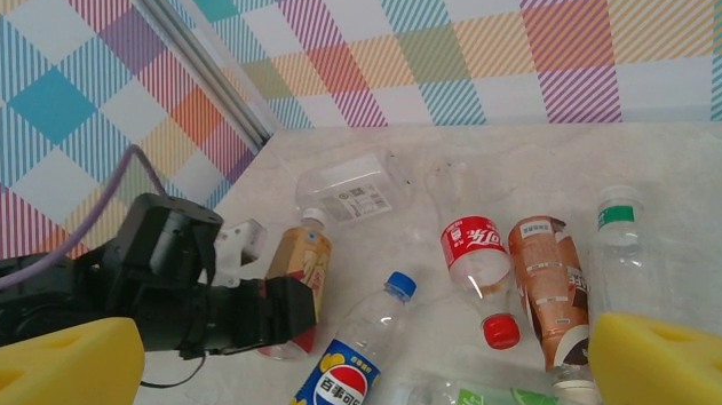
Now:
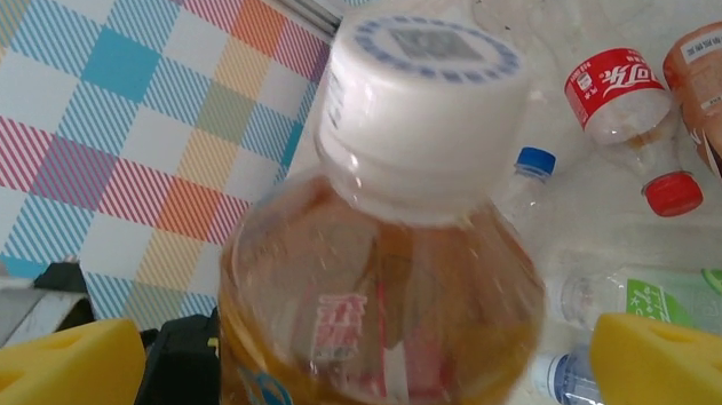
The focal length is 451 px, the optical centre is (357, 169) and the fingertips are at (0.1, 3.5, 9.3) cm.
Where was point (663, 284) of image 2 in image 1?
[483, 394]
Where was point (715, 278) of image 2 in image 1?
[518, 394]
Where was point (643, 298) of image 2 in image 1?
[469, 404]
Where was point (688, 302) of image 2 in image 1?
out of view
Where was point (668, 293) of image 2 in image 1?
[486, 402]
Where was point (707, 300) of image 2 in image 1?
out of view
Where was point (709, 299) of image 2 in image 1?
out of view
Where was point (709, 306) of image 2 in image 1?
out of view
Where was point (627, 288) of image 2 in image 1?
[458, 398]
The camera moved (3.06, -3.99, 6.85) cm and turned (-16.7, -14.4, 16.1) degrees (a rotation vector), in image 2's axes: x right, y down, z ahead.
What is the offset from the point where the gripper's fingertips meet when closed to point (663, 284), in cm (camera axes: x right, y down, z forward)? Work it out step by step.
Match in image 1: (483, 394)
Lens distortion: small
Without the rotation = (483, 394) rotated by (16.7, 14.4, -16.1) degrees = (642, 205)
Disparity in y = 205 - 284 = -79 px
Pixels from centre = 205 - 169 = 36 px
Depth = (focal length * move down - pixels from centre * move ahead) / disparity = (451 * (-3.99) - 36 * 6.85) / (-79) = (-1799.49 - 246.6) / (-79) = -2046.09 / (-79) = 25.9 cm
Right of the camera ≈ 17.8 cm
Down from the camera ≈ 6.7 cm
Offset = (right, down, depth) - fingertips = (17.8, 6.7, 25.9) - (0.1, 3.5, 9.3) = (17.7, 3.2, 16.6) cm
Between the fingers? no
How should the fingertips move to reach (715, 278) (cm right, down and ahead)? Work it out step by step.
Match in image 1: (518, 394)
Lens distortion: small
Without the rotation = (518, 394) rotated by (16.7, 14.4, -16.1) degrees = (683, 197)
Disparity in y = 197 - 278 = -81 px
Pixels from centre = 197 - 169 = 28 px
Depth = (focal length * move down - pixels from centre * move ahead) / disparity = (451 * (-3.99) - 28 * 6.85) / (-81) = (-1799.49 - 191.8) / (-81) = -1991.29 / (-81) = 24.6 cm
Right of the camera ≈ 19.8 cm
Down from the camera ≈ 6.0 cm
Offset = (right, down, depth) - fingertips = (19.8, 6.0, 24.6) - (0.1, 3.5, 9.3) = (19.7, 2.5, 15.3) cm
Between the fingers? no
